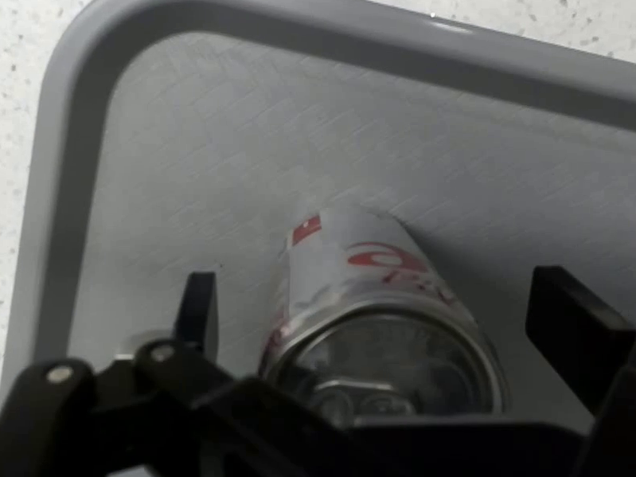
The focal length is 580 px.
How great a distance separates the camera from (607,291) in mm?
236

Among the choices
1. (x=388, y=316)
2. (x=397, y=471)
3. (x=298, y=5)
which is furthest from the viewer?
(x=298, y=5)

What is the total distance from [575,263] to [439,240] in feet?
0.171

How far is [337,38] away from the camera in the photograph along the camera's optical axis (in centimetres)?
20.1

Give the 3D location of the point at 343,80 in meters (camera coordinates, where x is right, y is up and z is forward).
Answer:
(0.009, 0.058, 0.214)

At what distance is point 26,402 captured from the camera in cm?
9.4

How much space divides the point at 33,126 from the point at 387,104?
0.136 meters

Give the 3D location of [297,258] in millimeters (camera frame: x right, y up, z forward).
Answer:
(-6, -6, 173)

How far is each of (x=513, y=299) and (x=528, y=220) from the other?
3.1cm

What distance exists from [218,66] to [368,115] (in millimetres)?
58

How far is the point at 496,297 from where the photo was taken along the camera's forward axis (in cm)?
23.5

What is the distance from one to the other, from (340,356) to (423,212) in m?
0.108

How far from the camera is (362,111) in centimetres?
21.7

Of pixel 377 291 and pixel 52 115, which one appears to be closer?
pixel 377 291

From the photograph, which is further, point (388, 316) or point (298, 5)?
point (298, 5)

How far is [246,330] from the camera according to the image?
23.6 centimetres

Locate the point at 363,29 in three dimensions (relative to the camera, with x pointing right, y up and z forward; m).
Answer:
(0.015, 0.070, 0.195)

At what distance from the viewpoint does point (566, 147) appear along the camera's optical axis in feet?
0.728

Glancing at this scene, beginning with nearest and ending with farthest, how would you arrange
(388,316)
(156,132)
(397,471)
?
1. (397,471)
2. (388,316)
3. (156,132)

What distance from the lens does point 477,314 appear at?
0.777 feet

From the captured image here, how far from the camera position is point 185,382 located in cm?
10.1

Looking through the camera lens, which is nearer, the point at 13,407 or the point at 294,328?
the point at 13,407

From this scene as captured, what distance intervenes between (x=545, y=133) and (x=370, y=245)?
0.320 feet
